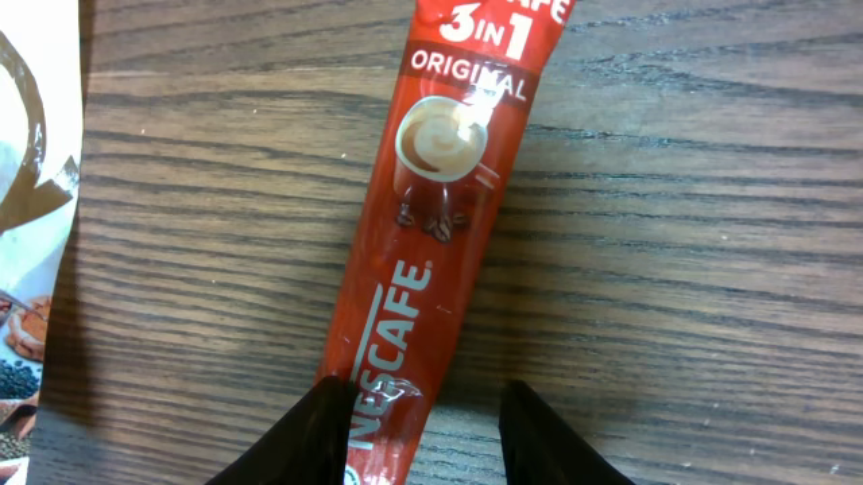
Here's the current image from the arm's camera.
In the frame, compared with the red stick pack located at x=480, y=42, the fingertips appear lower.
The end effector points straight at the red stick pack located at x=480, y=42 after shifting 1.0 cm to the right and 7.1 cm up.
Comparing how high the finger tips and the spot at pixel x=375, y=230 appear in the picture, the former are lower.
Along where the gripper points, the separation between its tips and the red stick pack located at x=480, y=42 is 2.1 cm.
